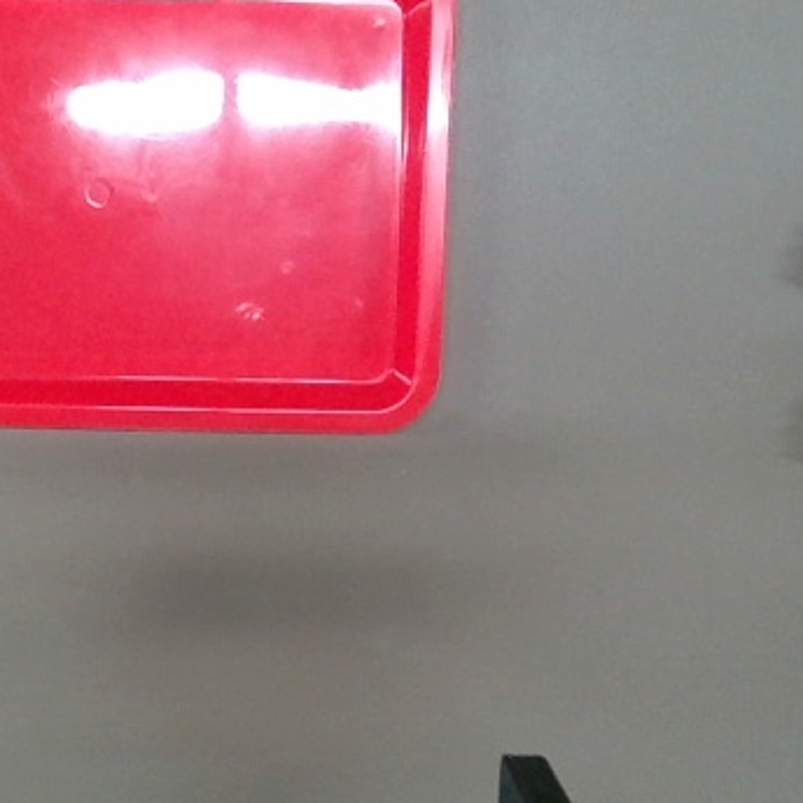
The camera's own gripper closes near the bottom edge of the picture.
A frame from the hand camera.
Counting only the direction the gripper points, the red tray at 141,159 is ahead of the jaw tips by three hundred sixty-five millimetres.
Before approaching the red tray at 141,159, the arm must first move seventy-six millimetres left and one hundred eighty-five millimetres up.
